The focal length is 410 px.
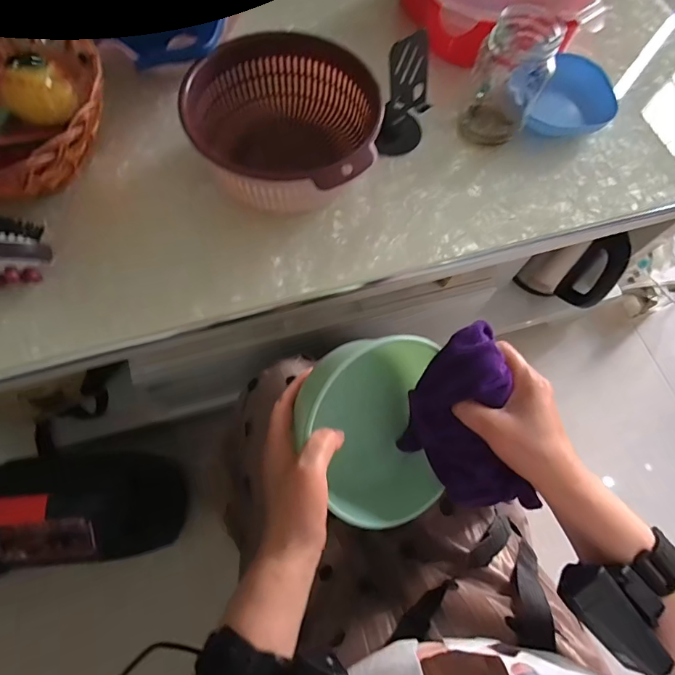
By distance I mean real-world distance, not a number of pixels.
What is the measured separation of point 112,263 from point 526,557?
1.745 feet

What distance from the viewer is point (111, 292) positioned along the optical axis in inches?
17.01

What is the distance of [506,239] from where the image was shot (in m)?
0.479

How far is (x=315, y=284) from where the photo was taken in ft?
1.478

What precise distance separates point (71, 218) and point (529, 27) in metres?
0.547

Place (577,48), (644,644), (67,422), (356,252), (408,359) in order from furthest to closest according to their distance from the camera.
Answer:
1. (67,422)
2. (577,48)
3. (356,252)
4. (408,359)
5. (644,644)

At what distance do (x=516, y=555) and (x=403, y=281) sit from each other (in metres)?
0.359

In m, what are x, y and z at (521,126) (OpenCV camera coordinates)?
(0.229, -0.262, 0.512)

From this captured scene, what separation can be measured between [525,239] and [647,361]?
65.8cm

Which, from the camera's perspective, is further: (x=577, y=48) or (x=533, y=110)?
(x=577, y=48)

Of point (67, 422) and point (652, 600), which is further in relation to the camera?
point (67, 422)

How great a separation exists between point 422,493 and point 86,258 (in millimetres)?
436

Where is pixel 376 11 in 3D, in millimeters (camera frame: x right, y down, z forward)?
(60, -501, 633)

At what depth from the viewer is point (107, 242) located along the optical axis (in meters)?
0.454

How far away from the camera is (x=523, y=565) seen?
16.08 inches

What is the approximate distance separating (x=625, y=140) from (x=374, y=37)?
39.8 cm

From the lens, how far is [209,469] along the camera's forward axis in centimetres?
82.9

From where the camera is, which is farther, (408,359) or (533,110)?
(533,110)

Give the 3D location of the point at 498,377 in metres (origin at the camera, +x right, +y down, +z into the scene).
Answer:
(0.132, 0.033, 0.337)

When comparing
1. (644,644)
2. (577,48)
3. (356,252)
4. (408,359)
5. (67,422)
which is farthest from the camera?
(67,422)

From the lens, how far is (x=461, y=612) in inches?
13.26

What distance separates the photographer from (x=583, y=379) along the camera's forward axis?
943 millimetres

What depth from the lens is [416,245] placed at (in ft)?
1.543
